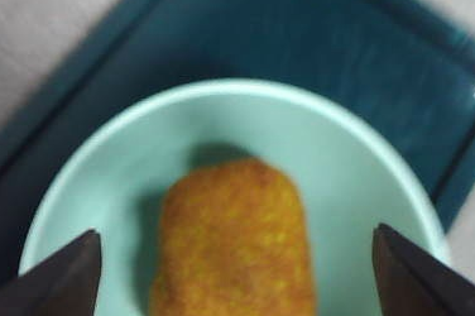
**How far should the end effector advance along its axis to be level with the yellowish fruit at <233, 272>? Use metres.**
Around 0.041 metres

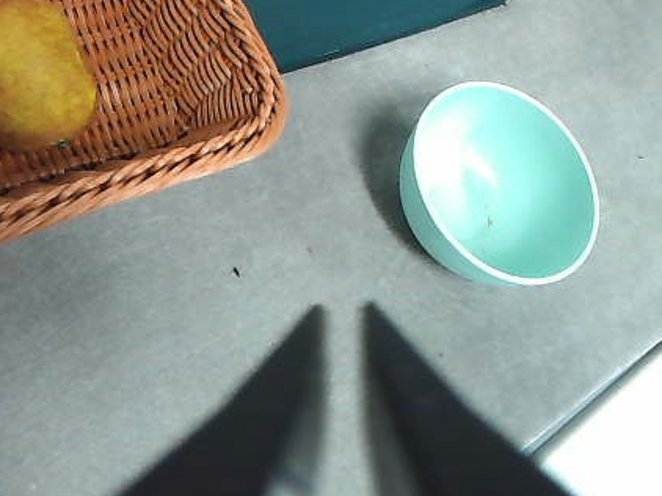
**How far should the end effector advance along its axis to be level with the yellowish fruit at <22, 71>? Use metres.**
Around 0.194 metres

